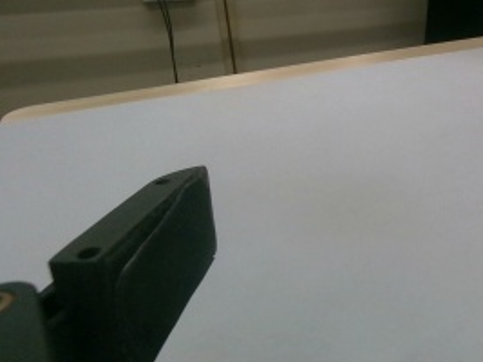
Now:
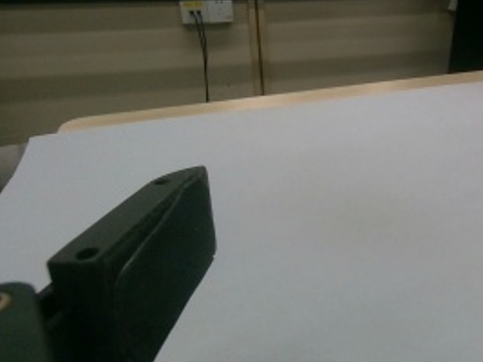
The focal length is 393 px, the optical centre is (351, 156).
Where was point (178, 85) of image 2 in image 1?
[144, 68]
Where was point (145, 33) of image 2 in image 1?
[104, 13]
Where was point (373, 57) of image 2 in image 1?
[347, 30]
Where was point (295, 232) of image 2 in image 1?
[265, 223]
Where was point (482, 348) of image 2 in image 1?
[470, 340]
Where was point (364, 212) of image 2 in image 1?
[339, 197]
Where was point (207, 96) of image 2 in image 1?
[175, 78]
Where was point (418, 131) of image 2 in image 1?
[395, 106]
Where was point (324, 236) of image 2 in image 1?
[297, 225]
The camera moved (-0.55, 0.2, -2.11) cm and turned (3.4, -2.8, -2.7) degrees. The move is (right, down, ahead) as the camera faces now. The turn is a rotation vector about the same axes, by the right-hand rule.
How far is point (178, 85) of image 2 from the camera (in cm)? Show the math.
Match in image 1: (144, 68)
Lens distortion: small
Without the rotation = (144, 68) rotated by (-3.4, 2.8, 2.7) degrees = (174, 85)
Shift in x = 174 - 178 = -4 px, too small to triangulate
Depth ~ 137.7 cm
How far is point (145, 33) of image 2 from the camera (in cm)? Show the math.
Match in image 1: (104, 13)
Lens distortion: small
Without the rotation = (104, 13) rotated by (-3.4, 2.8, 2.7) degrees = (141, 32)
Shift in x = 141 - 145 = -4 px, too small to triangulate
Depth ~ 126.2 cm
